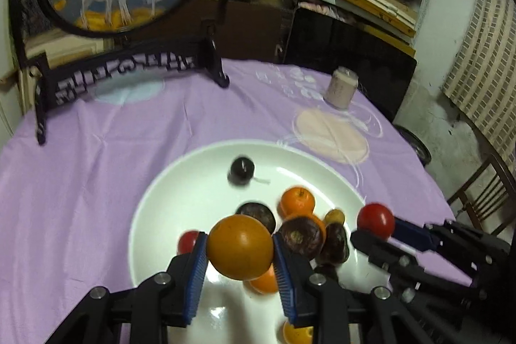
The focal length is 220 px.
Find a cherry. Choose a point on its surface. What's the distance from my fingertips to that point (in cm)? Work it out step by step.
Where the fingertips would meet: at (238, 239), depth: about 13.1 cm
Cherry: at (241, 169), depth: about 23.8 cm
Ahead = object depth - fingertip depth = 23.8 - 13.1 = 10.7 cm
Right of the fingertips: about 0.3 cm
Down from the fingertips: about -4.8 cm
Straight-line distance = sqrt(ahead^2 + right^2 + down^2) = sqrt(10.7^2 + 0.3^2 + (-4.8)^2) = 11.7 cm
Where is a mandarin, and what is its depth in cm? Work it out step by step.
Position in the image: (297, 200)
Opposite edges: (279, 203), (314, 198)
Size in pixels = sqrt((314 - 279)^2 + (203 - 198)^2) = 35 px
Real size: about 3.8 cm
Depth = focal length * real size / size in pixels = 220 * 3.8 / 35 = 23.9 cm
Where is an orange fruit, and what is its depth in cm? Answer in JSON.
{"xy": [241, 251], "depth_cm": 9.8}
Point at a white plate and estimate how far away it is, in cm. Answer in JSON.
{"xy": [168, 205], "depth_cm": 20.5}
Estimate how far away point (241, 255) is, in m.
0.097
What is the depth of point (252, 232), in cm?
10.3
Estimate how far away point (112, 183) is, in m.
0.232
